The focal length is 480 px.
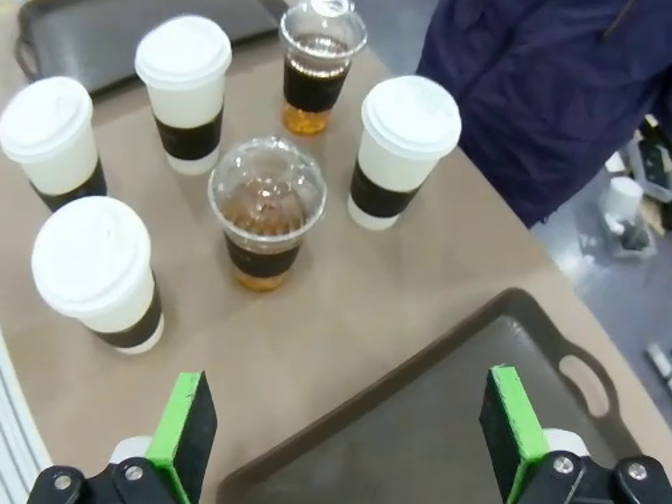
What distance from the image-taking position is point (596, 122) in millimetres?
571

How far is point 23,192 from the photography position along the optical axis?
1.592ft

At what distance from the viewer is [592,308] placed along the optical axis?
65.44 inches

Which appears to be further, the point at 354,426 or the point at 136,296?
the point at 354,426

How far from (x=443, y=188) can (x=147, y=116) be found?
1.253 feet

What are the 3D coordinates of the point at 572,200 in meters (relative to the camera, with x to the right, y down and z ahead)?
(1.010, -0.218, 1.889)

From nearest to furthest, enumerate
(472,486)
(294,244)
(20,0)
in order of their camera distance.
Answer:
(294,244), (472,486), (20,0)

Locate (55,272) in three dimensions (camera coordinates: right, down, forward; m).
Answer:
(-0.190, 0.014, 0.289)

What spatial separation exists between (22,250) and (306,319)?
0.325m

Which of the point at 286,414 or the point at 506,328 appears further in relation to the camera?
the point at 506,328

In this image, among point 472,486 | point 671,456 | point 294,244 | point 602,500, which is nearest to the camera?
point 602,500

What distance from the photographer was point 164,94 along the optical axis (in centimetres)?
40.3

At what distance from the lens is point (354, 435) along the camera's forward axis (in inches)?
17.02

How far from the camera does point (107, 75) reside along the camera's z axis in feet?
1.894

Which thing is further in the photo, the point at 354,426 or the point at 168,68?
the point at 354,426

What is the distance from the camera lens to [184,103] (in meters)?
0.415

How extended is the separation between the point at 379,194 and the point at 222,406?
25.3 centimetres

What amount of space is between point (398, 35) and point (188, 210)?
73.33 inches

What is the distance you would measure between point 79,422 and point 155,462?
1.238 ft

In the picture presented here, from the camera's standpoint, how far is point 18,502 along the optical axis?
449mm

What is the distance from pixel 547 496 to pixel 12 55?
801 millimetres

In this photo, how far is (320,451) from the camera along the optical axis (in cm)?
42.1

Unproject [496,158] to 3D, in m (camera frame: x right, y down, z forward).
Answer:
(0.244, -0.143, 0.699)
